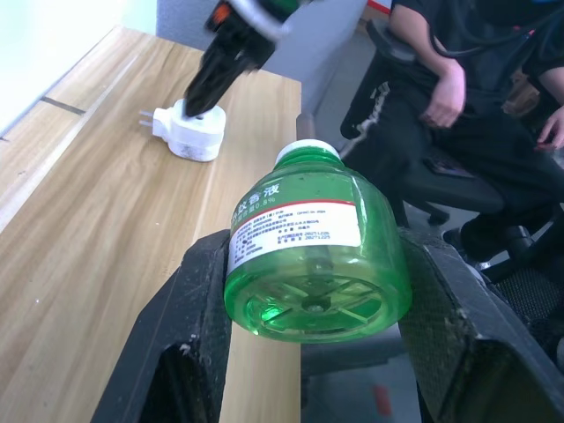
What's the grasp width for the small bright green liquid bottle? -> 3.8 cm
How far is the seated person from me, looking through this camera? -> 86.8 cm
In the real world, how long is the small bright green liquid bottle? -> 5.5 cm
